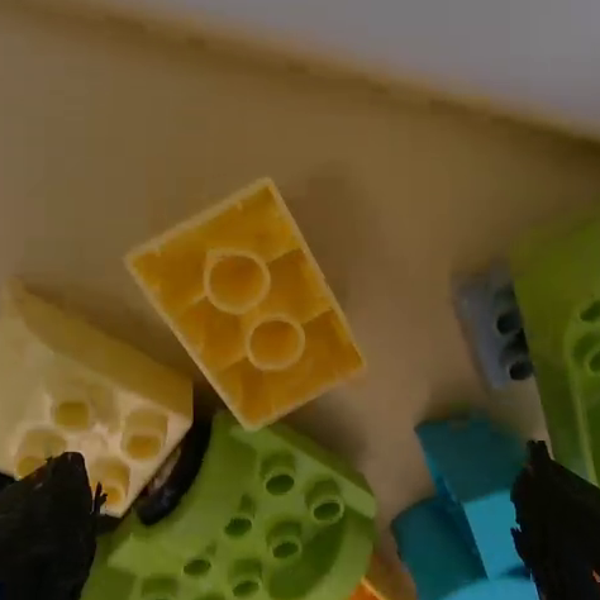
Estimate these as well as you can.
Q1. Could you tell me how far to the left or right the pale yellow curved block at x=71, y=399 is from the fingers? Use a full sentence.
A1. The left/right displacement of the pale yellow curved block at x=71, y=399 relative to the tool tip is 2.0 inches left.

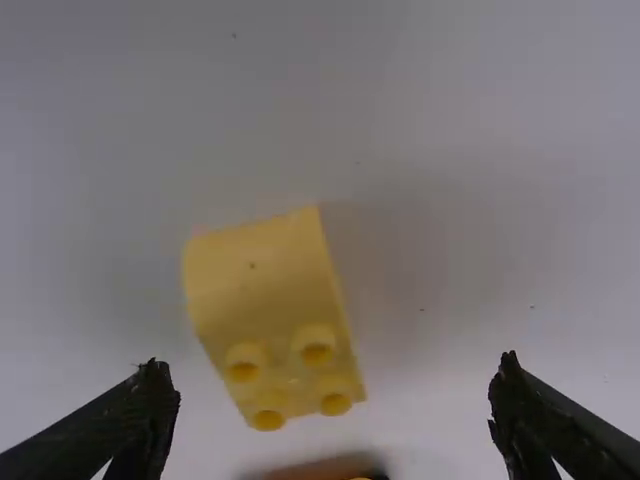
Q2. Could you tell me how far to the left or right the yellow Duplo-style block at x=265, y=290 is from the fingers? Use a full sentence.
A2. The left/right displacement of the yellow Duplo-style block at x=265, y=290 relative to the tool tip is 0.5 inches left.

